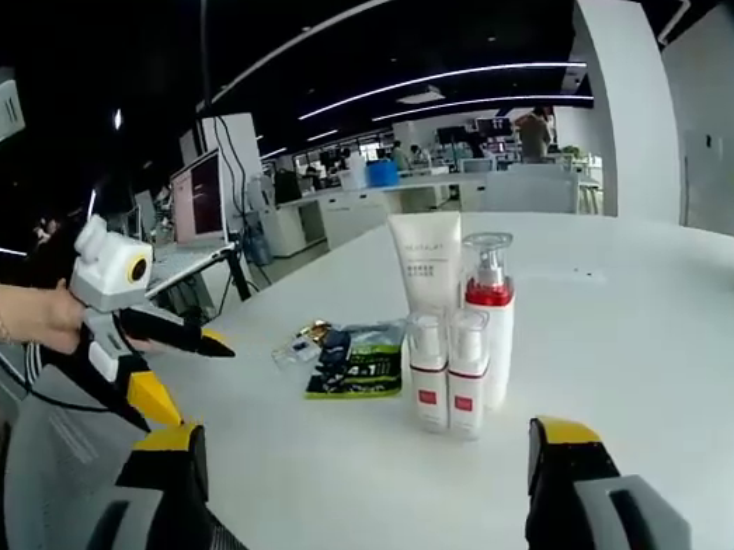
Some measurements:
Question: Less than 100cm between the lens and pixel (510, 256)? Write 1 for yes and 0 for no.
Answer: 1

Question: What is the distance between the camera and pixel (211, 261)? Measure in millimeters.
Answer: 598mm

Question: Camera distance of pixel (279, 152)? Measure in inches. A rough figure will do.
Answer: 202in

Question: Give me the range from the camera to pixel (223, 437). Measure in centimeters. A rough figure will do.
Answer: 27cm

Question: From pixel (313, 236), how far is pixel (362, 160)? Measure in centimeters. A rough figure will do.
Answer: 131cm

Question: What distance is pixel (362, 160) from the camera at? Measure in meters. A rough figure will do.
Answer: 3.02m

